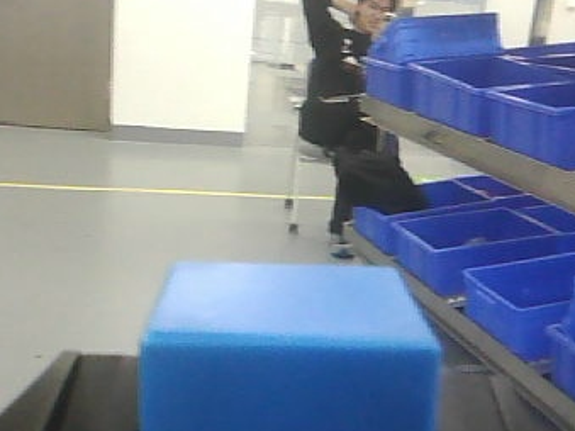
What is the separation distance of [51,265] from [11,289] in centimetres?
27.1

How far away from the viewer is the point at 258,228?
12.935 feet

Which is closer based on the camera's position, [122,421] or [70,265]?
[122,421]

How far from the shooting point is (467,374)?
11.2 centimetres

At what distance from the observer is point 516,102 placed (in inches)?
88.59

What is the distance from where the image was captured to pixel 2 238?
135.18 inches

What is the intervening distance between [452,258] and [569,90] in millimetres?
603

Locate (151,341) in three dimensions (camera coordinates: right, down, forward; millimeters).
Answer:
(-14, 13, 88)

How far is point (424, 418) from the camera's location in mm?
90

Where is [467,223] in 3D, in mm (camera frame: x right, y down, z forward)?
(635, 29, 2981)

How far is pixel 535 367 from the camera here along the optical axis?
86.26 inches

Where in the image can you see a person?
[340,61]

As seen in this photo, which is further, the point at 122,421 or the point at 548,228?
the point at 548,228

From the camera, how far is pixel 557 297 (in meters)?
2.59

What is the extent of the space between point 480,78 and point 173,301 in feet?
9.66

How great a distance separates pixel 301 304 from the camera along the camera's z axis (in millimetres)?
96

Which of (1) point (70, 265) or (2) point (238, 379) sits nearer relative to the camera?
(2) point (238, 379)
